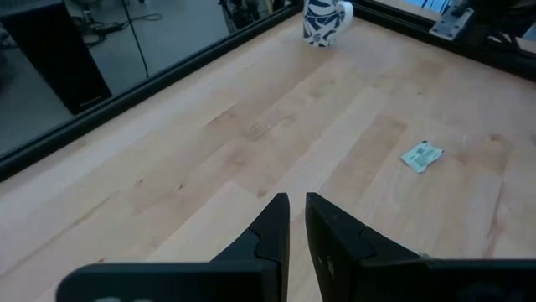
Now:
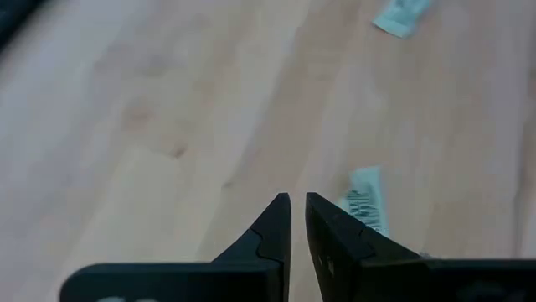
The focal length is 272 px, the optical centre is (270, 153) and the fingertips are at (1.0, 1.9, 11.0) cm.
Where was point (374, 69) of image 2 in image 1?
[397, 186]
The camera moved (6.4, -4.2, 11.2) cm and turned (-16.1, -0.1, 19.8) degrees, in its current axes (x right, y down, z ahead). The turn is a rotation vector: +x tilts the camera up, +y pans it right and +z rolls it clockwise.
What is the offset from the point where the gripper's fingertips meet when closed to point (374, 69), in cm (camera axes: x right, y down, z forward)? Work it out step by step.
In image 1: (397, 186)
Lens distortion: small, but the point shifts too little to triangulate reliably
Depth ≈ 22.8 cm
Right of the camera = (x − centre x) × depth ÷ focal length = (374 − 270) × 22.8 ÷ 272 = 8.7 cm
Down from the camera = (y − centre y) × depth ÷ focal length = (69 − 153) × 22.8 ÷ 272 = -7.0 cm
Offset = (right, down, depth) − fingertips = (8.7, -7.0, 22.8) − (1.0, 1.9, 11.0) = (7.7, -8.9, 11.8) cm
Between the fingers? no
